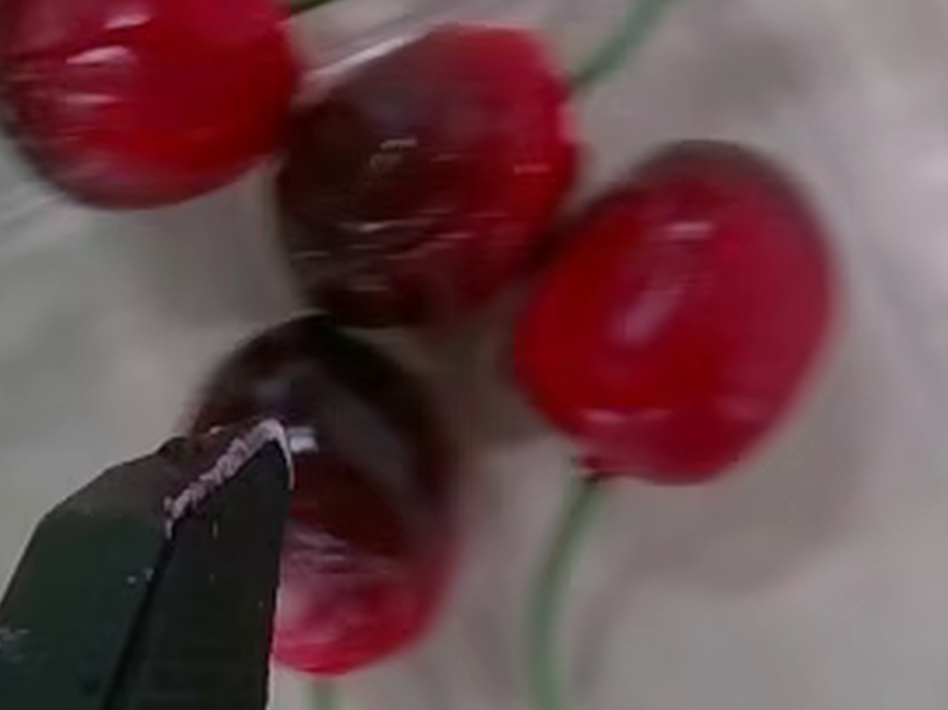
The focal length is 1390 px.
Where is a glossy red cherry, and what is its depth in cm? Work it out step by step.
Position in the image: (425, 176)
Edges: (288, 252), (569, 111)
Size in pixels = √((569 − 288)² + (252 − 111)²) = 314 px
True size ≈ 2.8 cm
Distance from the camera = focal length × true size / size in pixels = 1390 × 2.8 / 314 = 12.4 cm
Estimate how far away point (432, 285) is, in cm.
12.3
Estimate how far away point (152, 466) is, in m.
0.09
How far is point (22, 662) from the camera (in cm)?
6.8
